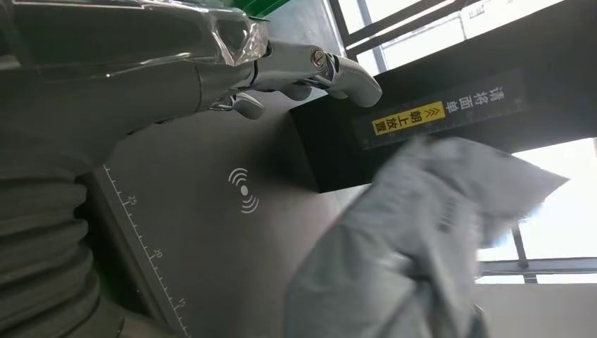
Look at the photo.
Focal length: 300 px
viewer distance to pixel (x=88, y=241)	8.8 inches
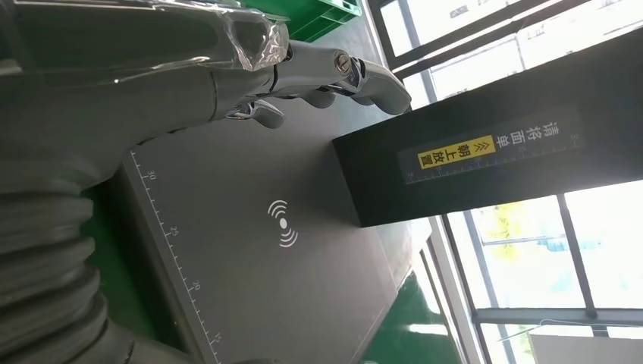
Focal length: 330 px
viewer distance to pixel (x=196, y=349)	9.8 inches
